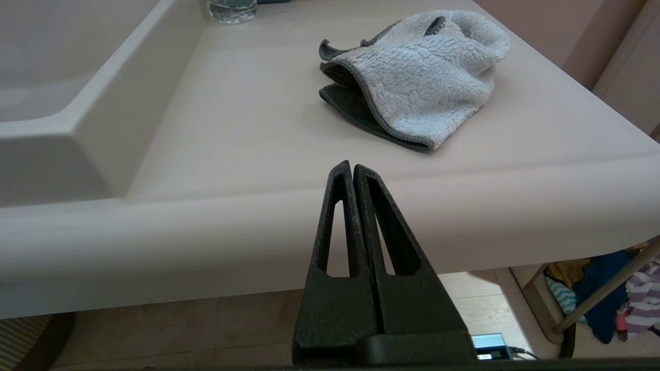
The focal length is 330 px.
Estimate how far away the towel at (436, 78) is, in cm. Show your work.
Real size ≈ 13.4 cm
Edge pixels: (334, 107), (500, 60)
Size in the image = sqrt((500 - 334)^2 + (107 - 60)^2) = 173 px
Distance from the camera = focal length * real size / size in the image = 330 * 13.4 / 173 = 25.6 cm
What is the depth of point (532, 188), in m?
0.210
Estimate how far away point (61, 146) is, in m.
0.188
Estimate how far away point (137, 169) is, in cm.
24.0
